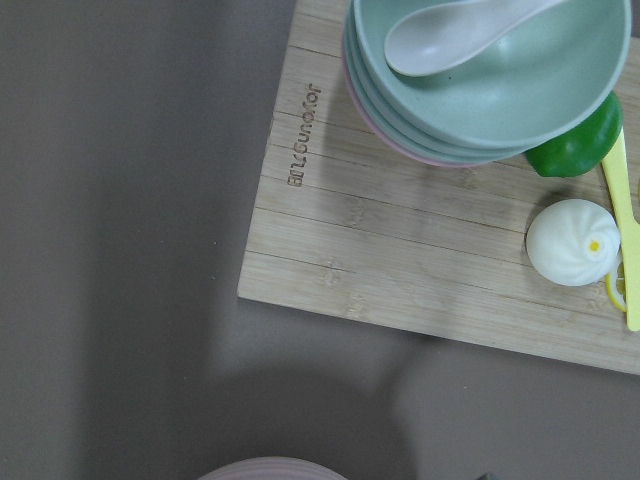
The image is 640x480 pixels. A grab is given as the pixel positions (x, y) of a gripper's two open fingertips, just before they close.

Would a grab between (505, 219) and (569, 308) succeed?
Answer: No

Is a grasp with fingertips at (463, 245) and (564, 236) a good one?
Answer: No

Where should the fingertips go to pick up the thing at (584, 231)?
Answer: [[554, 297], [572, 183]]

